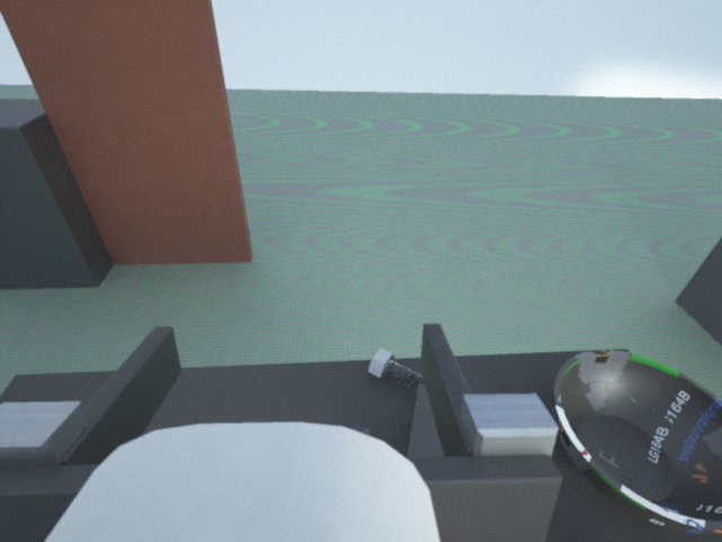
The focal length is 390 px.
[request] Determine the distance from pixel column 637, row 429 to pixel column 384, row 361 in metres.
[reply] 0.226 meters
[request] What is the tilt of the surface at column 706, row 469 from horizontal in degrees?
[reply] 49°
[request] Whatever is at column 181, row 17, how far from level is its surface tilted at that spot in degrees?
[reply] 90°
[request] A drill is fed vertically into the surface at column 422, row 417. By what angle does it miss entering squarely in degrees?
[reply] 0°
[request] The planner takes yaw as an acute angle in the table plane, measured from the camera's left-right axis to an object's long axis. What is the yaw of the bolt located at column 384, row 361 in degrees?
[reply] 33°
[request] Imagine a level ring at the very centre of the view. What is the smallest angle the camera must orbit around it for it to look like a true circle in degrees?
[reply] 52°
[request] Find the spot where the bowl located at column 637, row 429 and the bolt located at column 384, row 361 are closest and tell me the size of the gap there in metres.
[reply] 0.097 meters
